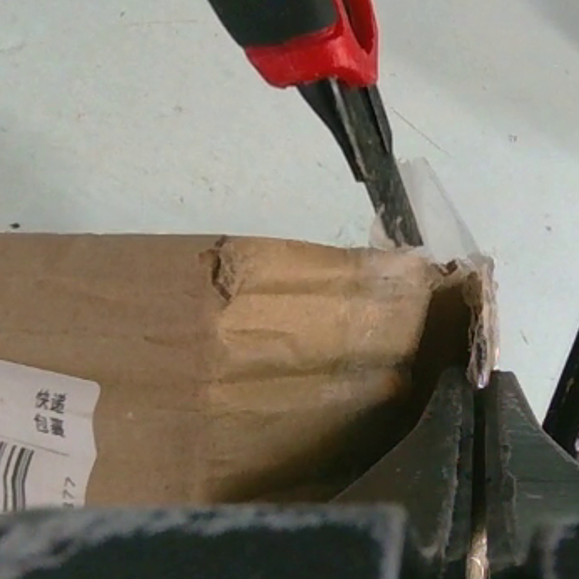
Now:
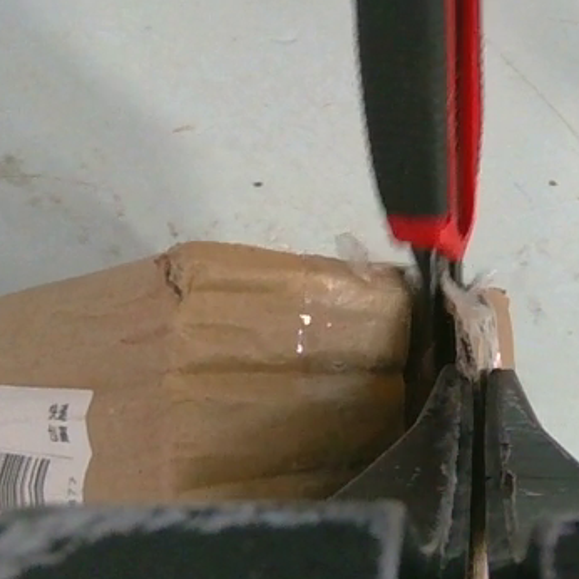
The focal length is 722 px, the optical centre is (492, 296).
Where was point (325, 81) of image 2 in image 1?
[70, 88]
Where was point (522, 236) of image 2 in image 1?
[337, 218]
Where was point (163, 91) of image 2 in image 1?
out of view
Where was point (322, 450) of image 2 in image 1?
moved
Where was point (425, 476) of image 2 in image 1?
on the gripper
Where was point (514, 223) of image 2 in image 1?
[325, 205]
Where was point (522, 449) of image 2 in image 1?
on the gripper
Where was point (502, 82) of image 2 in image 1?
hidden
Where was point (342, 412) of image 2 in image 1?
moved
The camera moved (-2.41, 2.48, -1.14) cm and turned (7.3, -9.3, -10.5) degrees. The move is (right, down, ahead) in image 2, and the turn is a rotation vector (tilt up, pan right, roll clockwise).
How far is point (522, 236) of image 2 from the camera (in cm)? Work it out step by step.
In image 1: (337, 218)
Lens distortion: small
Corrected for the turn = (337, 218) rotated by (-7.3, 9.3, 10.5) degrees = (465, 295)
Parallax in y = 295 - 236 = 59 px
Pixels from centre = 295 - 296 = -1 px
Depth = (focal length × move down - pixels from centre × move ahead) / parallax = (722 × 2.48 - (-1) × (-1.14)) / 59 = (1790.56 - 1.14) / 59 = 1789.42 / 59 = 30.3 cm
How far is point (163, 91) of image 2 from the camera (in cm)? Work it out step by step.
In image 1: out of view, so can't triangulate
Depth by eye ≈ 25.4 cm
